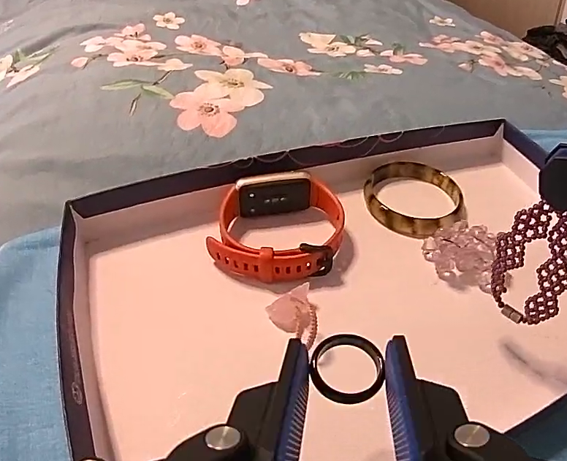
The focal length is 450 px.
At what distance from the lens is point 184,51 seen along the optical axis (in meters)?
0.644

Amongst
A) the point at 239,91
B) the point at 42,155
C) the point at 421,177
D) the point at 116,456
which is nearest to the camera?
the point at 116,456

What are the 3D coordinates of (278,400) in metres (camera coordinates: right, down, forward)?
(-0.002, 0.037, 0.092)

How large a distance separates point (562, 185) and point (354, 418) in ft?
0.388

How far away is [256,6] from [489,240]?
35.56 inches

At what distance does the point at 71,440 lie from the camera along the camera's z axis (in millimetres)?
130

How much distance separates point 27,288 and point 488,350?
0.781 feet

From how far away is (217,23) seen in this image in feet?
2.608

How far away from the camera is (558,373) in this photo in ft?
0.574

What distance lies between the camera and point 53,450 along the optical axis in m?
0.153

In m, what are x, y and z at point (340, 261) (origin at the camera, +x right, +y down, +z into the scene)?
(0.030, 0.016, 0.231)

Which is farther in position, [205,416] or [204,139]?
[204,139]

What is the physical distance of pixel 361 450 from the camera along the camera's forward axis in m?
0.157

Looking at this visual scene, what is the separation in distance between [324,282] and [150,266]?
0.091m

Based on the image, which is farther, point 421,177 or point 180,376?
point 421,177

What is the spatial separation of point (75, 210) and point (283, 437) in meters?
0.191

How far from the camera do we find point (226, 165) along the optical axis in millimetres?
246

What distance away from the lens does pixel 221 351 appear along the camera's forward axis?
0.192 meters

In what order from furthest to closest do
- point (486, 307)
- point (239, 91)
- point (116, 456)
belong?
point (239, 91) → point (486, 307) → point (116, 456)

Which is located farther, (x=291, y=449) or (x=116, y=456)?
(x=116, y=456)

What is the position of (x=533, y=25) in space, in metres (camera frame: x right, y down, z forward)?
(1.141, -0.982, 1.724)

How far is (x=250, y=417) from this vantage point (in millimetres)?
89

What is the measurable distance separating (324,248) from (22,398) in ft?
0.528
